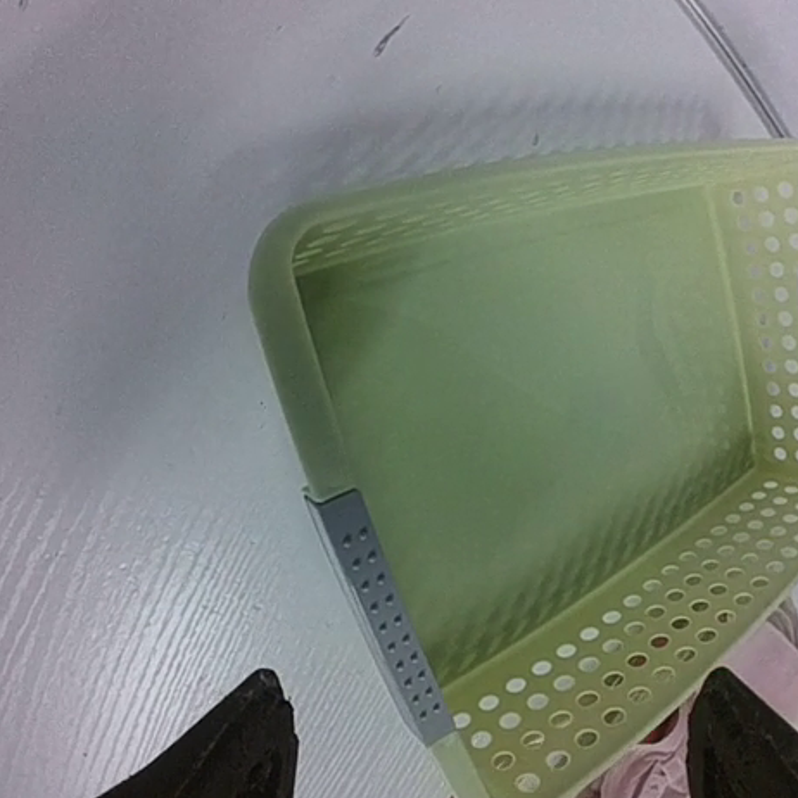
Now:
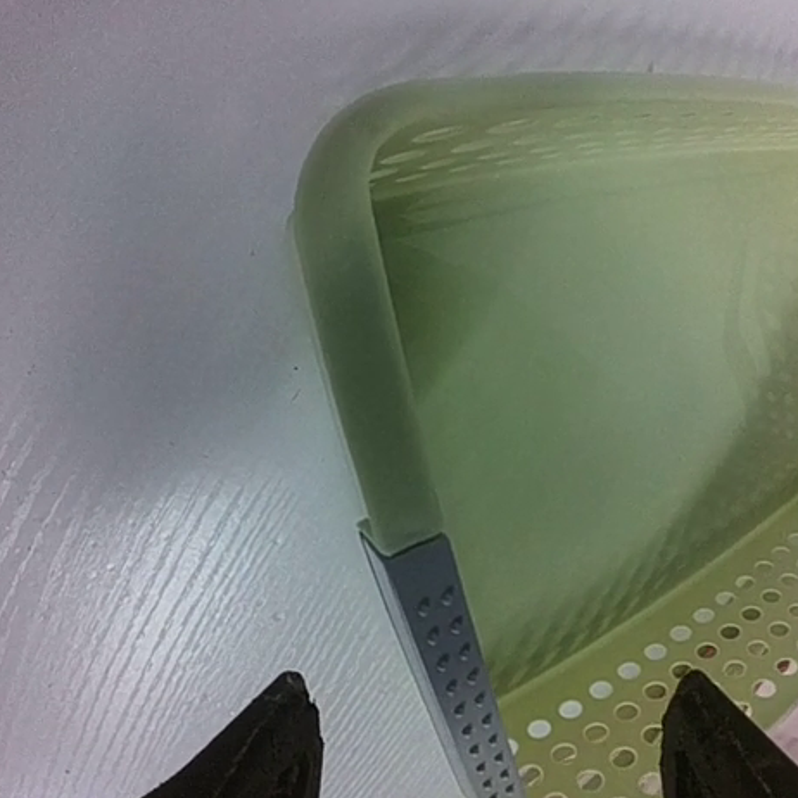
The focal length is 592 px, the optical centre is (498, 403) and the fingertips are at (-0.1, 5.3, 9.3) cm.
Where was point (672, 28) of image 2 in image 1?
[557, 101]
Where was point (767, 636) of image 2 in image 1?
[689, 612]
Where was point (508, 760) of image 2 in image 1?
[432, 681]
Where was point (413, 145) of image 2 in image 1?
[325, 234]
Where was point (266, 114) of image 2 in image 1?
[226, 213]
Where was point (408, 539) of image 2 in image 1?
[333, 491]
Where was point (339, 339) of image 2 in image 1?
[276, 359]
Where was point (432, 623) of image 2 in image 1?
[355, 555]
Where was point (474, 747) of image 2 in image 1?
[399, 662]
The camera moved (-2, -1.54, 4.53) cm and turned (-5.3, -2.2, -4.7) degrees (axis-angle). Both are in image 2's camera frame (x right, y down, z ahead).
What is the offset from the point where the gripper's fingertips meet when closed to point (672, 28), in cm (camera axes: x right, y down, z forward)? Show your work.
Match in image 1: (557, 101)
Lens distortion: too large to triangulate
Estimated depth: about 19.7 cm
Right of the camera: about 7.0 cm
Down from the camera: about -15.1 cm
Offset = (right, down, depth) - fingertips = (7.0, -15.1, 19.7) - (-0.1, 5.3, 9.3) = (7.1, -20.4, 10.4) cm
Is that point where the fingertips would close? no
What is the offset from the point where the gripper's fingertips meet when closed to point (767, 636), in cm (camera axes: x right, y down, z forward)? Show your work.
Match in image 1: (689, 612)
Lens distortion: too large to triangulate
Estimated depth: about 21.6 cm
Right of the camera: about 11.2 cm
Down from the camera: about 9.7 cm
Offset = (right, down, depth) - fingertips = (11.2, 9.7, 21.6) - (-0.1, 5.3, 9.3) = (11.3, 4.4, 12.3) cm
Is that point where the fingertips would close? no
